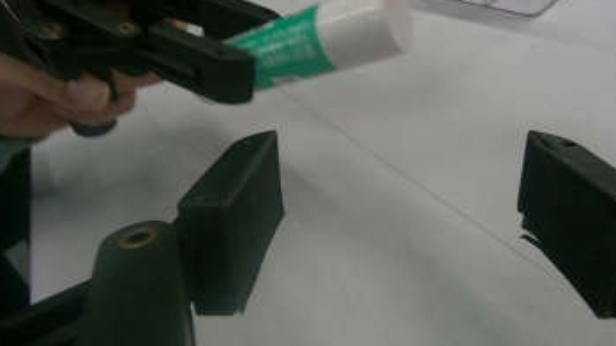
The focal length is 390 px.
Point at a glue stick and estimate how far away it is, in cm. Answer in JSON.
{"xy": [350, 32], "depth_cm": 13.3}
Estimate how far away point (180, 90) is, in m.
0.357
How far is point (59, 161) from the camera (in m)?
0.331
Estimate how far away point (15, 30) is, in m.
0.137
